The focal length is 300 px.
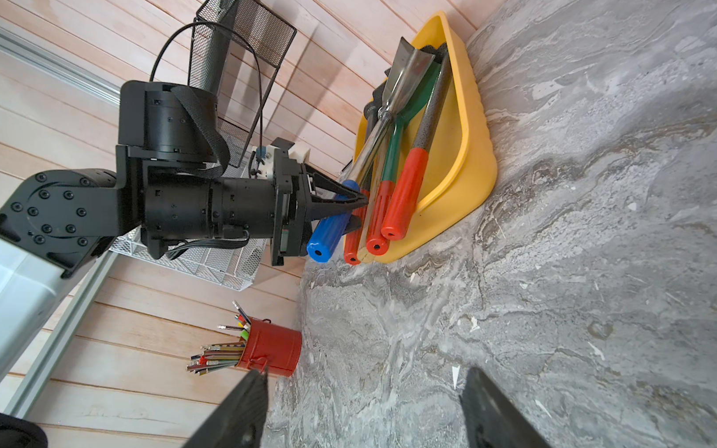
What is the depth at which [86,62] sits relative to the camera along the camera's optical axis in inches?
29.92

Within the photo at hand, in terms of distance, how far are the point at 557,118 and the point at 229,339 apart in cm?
79.8

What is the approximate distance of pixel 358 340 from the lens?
476 millimetres

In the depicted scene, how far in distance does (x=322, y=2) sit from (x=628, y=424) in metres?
0.67

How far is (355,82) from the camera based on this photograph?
67.1cm

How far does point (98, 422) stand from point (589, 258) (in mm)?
867

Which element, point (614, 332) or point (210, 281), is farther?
point (210, 281)

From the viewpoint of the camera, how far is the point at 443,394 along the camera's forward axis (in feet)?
0.99

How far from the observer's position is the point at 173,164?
0.26m

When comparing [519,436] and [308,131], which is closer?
[519,436]

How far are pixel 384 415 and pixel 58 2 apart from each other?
983mm

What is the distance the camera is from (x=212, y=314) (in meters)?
0.76

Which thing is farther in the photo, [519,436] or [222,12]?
[222,12]

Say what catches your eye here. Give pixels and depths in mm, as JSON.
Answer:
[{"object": "storage box", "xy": [472, 149], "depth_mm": 296}, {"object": "table", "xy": [602, 277], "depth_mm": 214}]

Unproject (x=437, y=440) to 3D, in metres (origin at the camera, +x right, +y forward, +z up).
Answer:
(0.077, 0.289, -0.197)

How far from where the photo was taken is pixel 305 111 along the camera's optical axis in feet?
2.54

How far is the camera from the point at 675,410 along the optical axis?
0.16 m

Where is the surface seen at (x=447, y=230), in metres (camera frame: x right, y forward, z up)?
(0.116, 0.381, -0.008)
